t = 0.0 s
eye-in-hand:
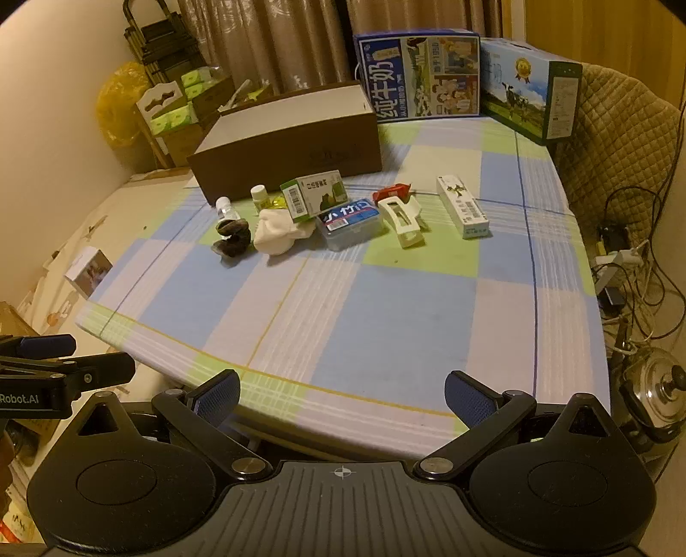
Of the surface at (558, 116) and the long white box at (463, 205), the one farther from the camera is the surface at (558, 116).
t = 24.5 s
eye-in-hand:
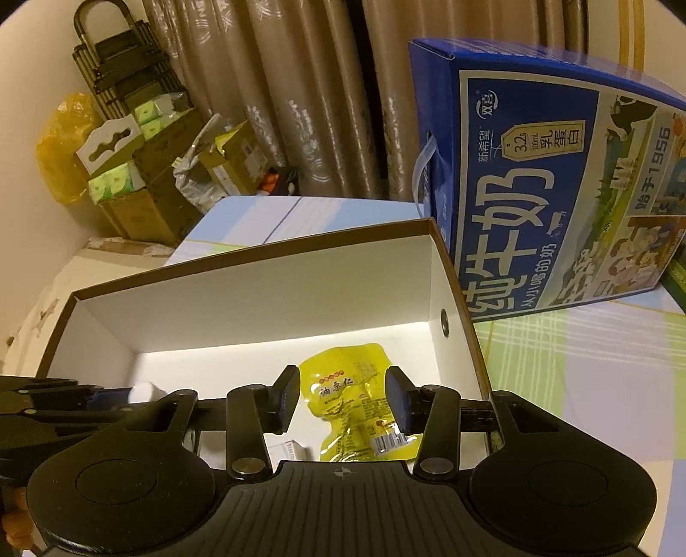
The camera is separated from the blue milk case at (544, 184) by 16 cm.
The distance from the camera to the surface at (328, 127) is 126 cm.
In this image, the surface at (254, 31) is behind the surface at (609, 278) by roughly 77 cm.
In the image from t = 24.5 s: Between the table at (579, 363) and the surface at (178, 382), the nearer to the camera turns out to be the table at (579, 363).
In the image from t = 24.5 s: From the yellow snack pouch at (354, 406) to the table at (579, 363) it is 21 cm.
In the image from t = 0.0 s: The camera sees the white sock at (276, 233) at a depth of 42 cm.
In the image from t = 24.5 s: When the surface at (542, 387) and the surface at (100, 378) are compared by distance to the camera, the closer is the surface at (542, 387).
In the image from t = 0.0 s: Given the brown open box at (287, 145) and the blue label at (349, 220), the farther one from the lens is the brown open box.
